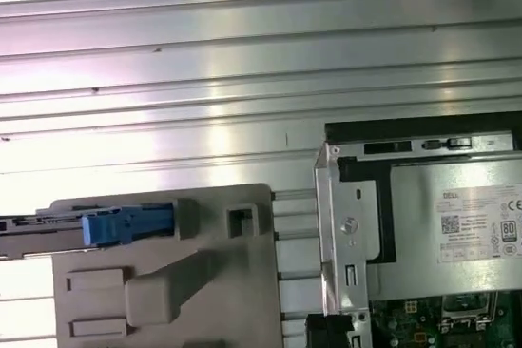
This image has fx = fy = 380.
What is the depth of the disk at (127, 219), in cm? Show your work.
Physical size ≈ 2.4 cm
Edge pixels: (126, 207), (131, 243)
Size in the image = √((131 − 126)² + (243 − 207)²) = 36 px
Depth = focal length × physical size ÷ size in the image = 380 × 2.4 ÷ 36 = 25.3 cm
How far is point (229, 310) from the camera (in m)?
0.37
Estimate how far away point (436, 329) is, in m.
0.35
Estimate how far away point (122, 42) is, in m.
0.38
